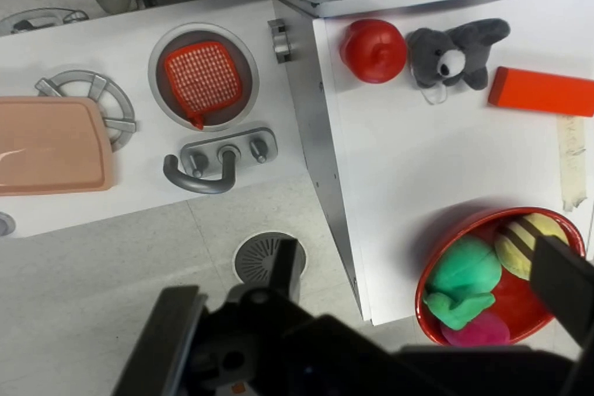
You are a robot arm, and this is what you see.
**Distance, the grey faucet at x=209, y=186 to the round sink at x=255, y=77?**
0.21 m.

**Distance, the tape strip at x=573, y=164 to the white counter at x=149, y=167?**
0.60 m.

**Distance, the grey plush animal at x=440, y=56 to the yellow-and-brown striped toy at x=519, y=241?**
0.15 m.

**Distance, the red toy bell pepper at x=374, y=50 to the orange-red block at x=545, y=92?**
0.16 m.

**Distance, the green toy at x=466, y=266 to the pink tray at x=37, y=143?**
0.62 m.

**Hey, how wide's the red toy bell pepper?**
0.04 m.

